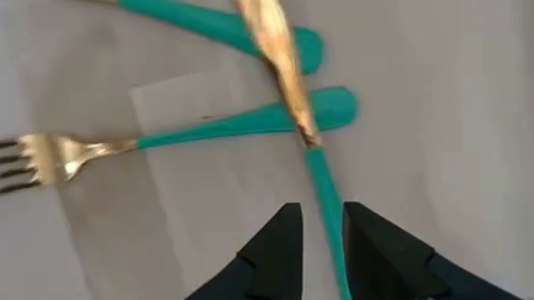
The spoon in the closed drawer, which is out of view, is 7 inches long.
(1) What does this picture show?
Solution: It shows gold and teal cutlery lying on a pale grey surface, with a dark gripper at the bottom edge.
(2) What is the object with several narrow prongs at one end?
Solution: It is a fork.
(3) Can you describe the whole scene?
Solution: A few pieces of cutlery with gold metal parts and teal handles lie on a pale grey surface, with one crossing over the others. The black fingers of a gripper reach in from the bottom edge. The image is a little blurry.
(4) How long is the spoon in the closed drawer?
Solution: The spoon in the closed drawer is 7 inches long.
(5) Figure out whether the gold fork at pixel 14,161 lies left or right of the hand. Return JSON.
Solution: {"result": "left"}
